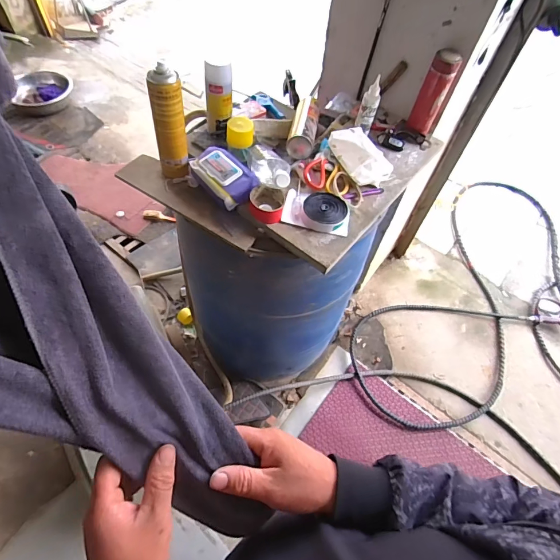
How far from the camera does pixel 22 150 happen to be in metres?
0.331

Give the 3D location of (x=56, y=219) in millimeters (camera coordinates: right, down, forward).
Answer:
(-206, -57, 348)

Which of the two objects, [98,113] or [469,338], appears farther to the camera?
[98,113]

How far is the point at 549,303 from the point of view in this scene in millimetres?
1882

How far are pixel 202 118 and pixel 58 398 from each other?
922mm

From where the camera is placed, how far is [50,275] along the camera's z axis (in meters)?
0.342

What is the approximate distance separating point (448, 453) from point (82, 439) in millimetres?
1540

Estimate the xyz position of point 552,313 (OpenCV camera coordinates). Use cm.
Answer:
(133.0, 16.0, 185.6)

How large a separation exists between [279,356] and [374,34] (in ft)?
3.567

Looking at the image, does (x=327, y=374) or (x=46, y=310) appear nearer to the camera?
(x=46, y=310)

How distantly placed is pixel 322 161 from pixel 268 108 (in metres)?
0.268

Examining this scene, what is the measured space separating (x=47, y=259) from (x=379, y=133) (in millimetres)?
919

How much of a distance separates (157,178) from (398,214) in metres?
1.184

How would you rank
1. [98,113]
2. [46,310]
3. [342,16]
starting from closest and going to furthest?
[46,310] < [342,16] < [98,113]

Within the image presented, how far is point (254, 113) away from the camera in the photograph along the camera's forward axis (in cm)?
98.8

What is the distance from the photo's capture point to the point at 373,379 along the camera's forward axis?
5.473 feet

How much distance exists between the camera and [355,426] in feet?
5.092

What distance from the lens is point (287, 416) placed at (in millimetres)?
1572

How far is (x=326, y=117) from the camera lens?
110.2cm

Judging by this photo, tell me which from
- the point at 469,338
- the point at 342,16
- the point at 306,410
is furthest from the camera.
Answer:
the point at 469,338

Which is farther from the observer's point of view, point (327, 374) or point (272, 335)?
point (327, 374)

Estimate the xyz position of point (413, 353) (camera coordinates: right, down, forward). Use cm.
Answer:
(61.1, 33.1, 175.3)

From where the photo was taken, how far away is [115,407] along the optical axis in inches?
13.94
